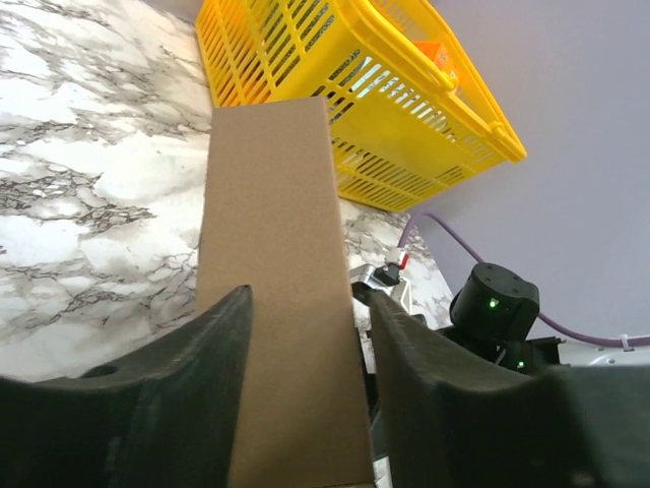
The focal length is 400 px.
**Question:** Would the gripper still be short of the yellow basket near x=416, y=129 after advancing 80 centimetres in the direction it points?
a. No
b. Yes
**Answer:** a

**Question:** how much left or right till im lined up with the yellow basket
a. right: 11.8 centimetres
b. left: 11.8 centimetres
**Answer:** a

**Question:** Is the cardboard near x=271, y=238 to the gripper's left or to its right?
a. right
b. left
**Answer:** b

**Question:** how far in front of the tool tip is the cardboard, along the approach
a. 6.0 centimetres
b. 2.8 centimetres
**Answer:** b

